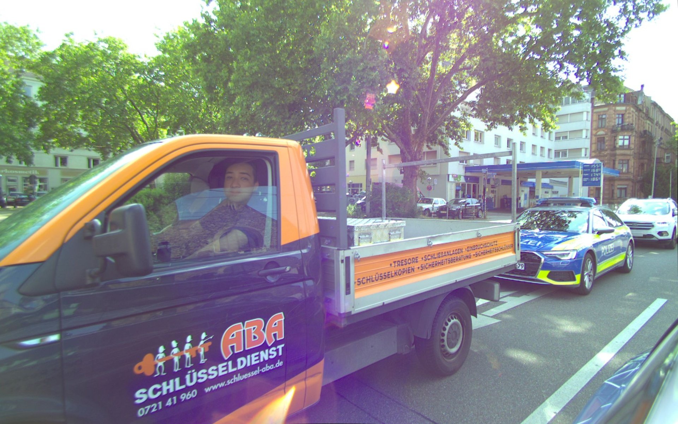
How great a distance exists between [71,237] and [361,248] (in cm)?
364

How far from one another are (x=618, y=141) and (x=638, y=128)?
2755 mm

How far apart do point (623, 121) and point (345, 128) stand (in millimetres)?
66980

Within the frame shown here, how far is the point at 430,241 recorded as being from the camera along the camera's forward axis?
15.4ft

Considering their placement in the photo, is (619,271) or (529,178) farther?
(529,178)

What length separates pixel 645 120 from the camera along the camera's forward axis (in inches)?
2280

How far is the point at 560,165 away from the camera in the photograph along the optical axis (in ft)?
109

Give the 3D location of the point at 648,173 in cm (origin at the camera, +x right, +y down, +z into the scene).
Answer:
(4598, -489, 5128)

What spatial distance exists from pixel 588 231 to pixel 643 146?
68.8m

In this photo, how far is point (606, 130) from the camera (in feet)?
178

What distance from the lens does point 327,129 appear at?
2.27m

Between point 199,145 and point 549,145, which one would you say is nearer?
point 199,145

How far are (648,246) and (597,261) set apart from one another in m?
8.42

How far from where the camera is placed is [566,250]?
568 cm

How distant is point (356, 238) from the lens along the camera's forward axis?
16.1 feet

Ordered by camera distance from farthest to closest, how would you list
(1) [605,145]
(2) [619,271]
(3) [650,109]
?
1. (3) [650,109]
2. (1) [605,145]
3. (2) [619,271]

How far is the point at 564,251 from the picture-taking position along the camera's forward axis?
5571 millimetres

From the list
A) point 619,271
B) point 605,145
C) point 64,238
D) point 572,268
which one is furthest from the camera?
point 605,145

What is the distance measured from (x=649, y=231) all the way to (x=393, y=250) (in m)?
11.8

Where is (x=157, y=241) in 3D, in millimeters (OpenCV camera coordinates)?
(-1084, 196, 2147)

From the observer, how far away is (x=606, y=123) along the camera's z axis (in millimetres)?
54579

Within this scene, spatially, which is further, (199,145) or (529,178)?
(529,178)

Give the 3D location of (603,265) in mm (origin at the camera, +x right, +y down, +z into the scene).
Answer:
(4824, 985, 6280)
